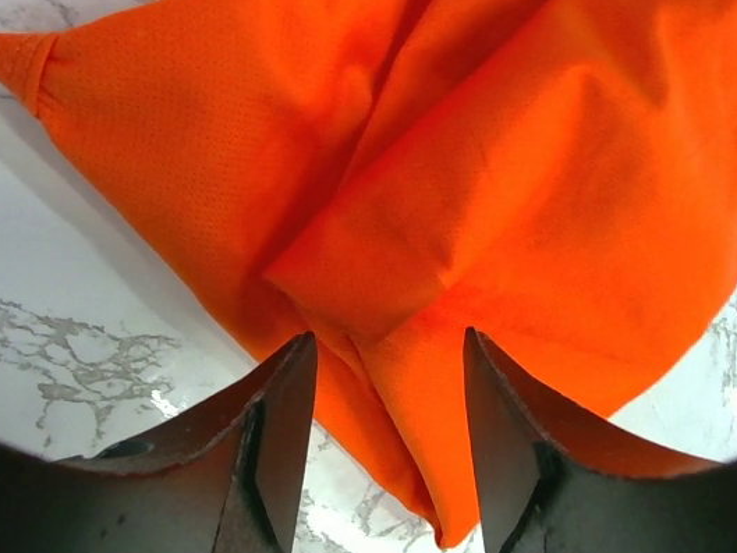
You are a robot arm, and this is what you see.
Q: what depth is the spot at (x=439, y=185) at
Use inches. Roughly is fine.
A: It's 6 in away.
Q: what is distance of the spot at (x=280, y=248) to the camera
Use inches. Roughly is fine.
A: Looks like 6 in.
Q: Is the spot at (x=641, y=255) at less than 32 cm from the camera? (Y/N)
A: Y.
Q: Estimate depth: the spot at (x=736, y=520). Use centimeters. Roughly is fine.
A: Estimated at 4 cm.
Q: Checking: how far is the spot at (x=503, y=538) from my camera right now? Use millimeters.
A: 94 mm from the camera.
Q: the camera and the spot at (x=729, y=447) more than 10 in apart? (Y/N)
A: Y.
